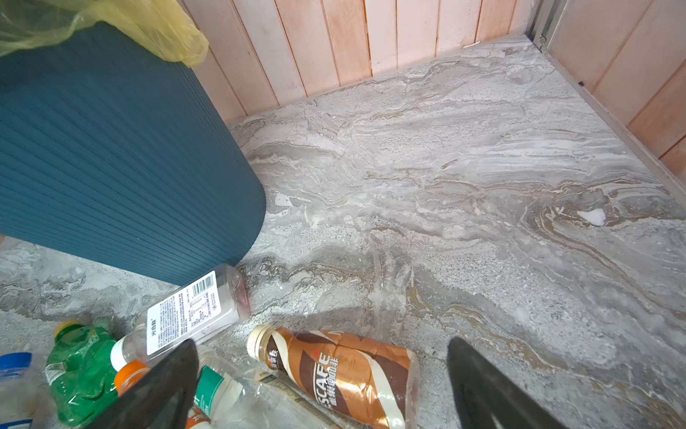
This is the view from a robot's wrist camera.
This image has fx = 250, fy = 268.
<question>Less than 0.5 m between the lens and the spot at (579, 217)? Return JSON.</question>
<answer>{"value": true}</answer>
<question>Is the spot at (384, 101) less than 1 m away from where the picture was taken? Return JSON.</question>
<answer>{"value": true}</answer>
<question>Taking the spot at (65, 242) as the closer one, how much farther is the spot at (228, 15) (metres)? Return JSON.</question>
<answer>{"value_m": 0.203}</answer>
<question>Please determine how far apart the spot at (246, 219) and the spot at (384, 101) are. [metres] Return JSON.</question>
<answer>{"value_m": 0.291}</answer>
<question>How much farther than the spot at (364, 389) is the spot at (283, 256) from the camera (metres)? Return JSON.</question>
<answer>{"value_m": 0.136}</answer>
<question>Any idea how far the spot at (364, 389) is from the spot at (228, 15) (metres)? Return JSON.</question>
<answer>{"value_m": 0.522}</answer>
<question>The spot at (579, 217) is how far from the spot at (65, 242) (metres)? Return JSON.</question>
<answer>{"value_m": 0.484}</answer>
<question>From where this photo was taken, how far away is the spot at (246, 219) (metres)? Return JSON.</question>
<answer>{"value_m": 0.323}</answer>
